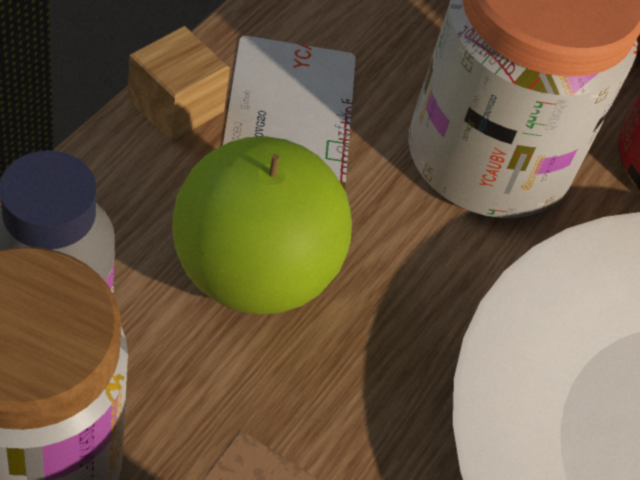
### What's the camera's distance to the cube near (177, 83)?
51 centimetres

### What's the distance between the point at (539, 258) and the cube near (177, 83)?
16 centimetres

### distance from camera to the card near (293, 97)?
55 centimetres

